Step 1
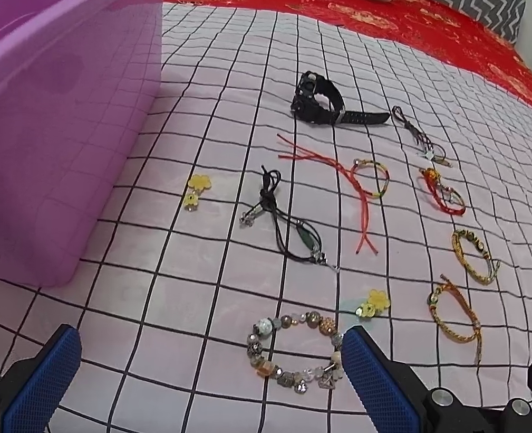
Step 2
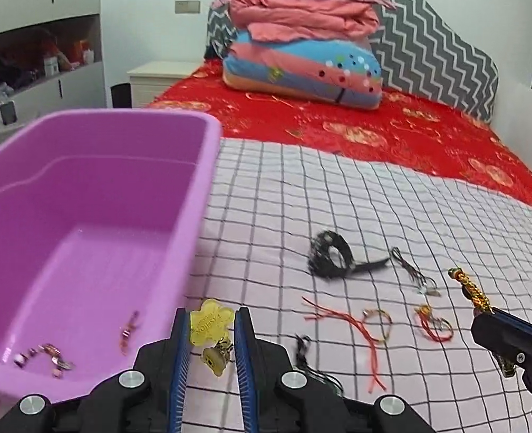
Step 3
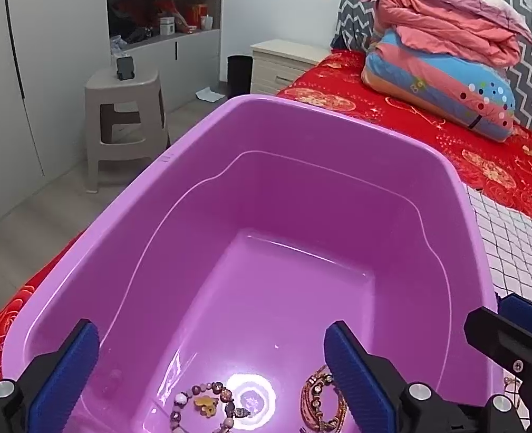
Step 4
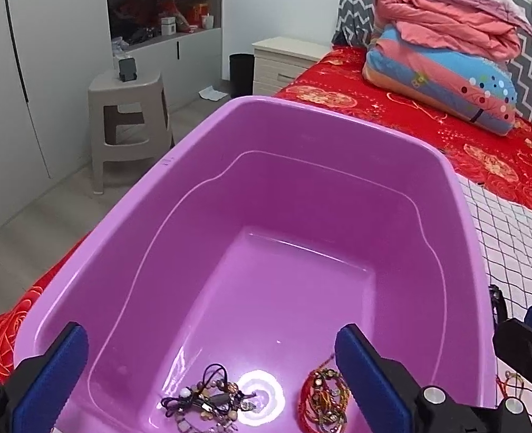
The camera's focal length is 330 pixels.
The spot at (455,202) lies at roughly 0.254 metres from the camera.
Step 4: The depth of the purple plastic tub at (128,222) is 0.194 metres.
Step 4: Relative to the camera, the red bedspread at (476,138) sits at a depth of 0.948 metres.
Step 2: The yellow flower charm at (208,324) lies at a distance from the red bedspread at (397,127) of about 1.253 metres.
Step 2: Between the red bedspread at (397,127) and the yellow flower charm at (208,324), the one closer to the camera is the yellow flower charm.
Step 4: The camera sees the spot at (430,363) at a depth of 0.196 metres.
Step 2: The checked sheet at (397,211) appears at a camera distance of 0.632 metres.
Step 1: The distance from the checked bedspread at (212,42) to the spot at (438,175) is 0.401 metres.
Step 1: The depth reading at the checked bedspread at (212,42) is 0.482 metres.
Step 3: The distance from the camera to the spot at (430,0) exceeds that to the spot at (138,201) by 0.673 metres.
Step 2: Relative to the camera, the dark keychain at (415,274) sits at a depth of 0.476 metres.
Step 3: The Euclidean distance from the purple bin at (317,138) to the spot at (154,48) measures 1.629 metres.
